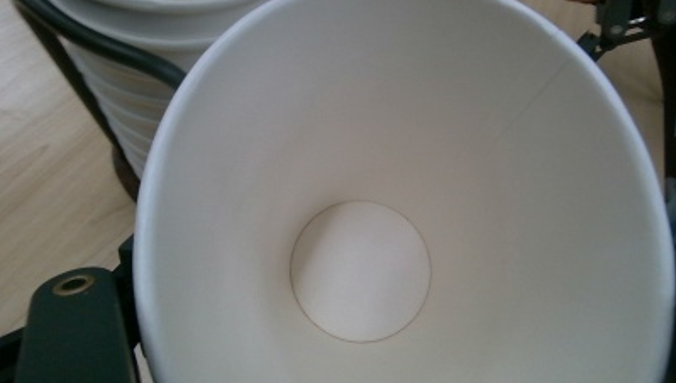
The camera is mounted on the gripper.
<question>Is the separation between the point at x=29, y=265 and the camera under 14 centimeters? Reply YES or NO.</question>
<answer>NO</answer>
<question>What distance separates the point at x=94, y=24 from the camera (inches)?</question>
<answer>roughly 4 inches</answer>
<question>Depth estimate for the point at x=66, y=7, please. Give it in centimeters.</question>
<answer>roughly 10 centimeters</answer>
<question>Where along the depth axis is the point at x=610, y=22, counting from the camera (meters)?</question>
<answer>roughly 0.21 meters</answer>
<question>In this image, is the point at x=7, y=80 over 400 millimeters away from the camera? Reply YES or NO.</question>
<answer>NO</answer>
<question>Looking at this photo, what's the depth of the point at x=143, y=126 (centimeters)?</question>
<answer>roughly 15 centimeters</answer>
